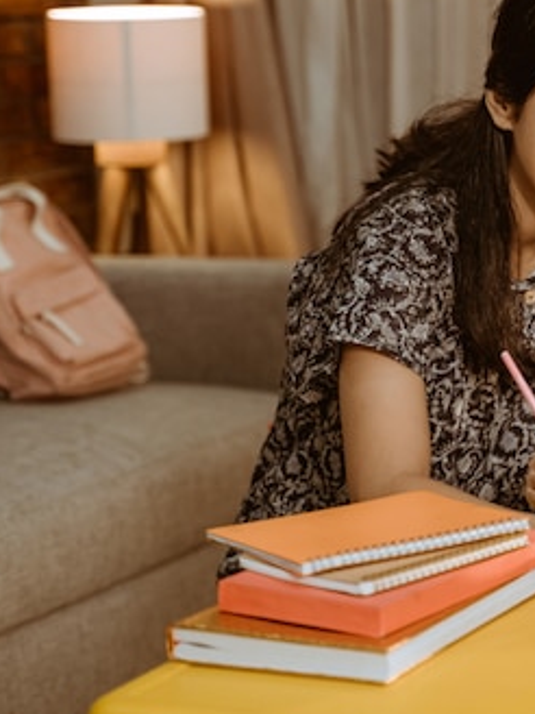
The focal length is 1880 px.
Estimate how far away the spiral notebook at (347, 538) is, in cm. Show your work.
Edge pixels: (207, 534), (527, 520)
Physical size ~ 25.2 cm
Size in pixels = sqrt((527 - 207)**2 + (534 - 520)**2) = 320 px
Depth = focal length * physical size / size in pixels = 1880 * 25.2 / 320 = 148.1 cm
